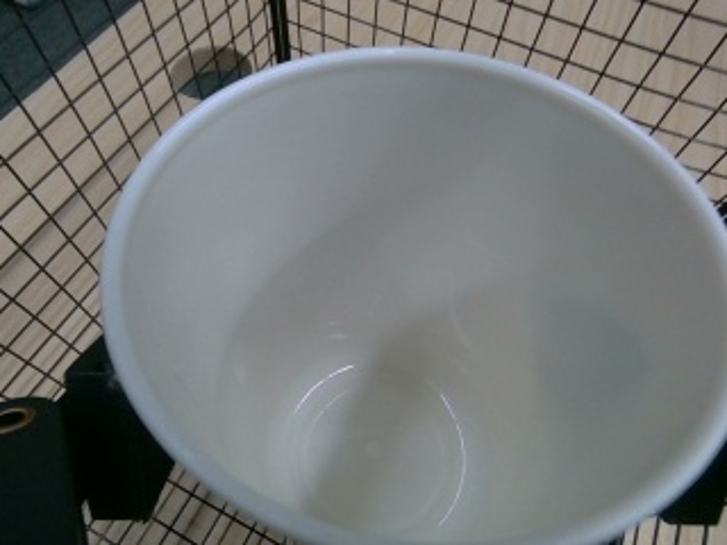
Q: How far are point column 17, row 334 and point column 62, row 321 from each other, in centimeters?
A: I get 2.0 cm.
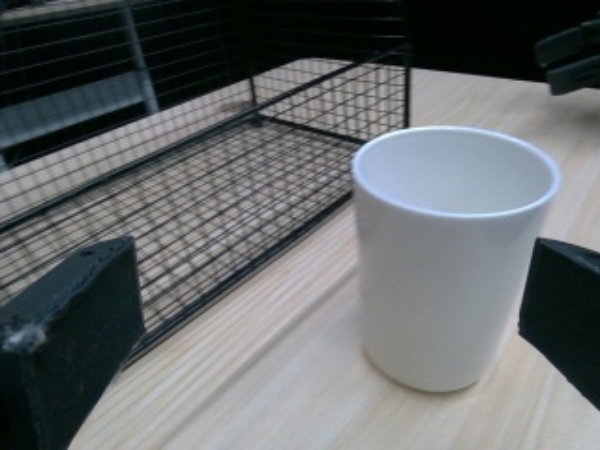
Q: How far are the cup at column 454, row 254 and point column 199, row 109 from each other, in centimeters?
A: I get 48.8 cm.
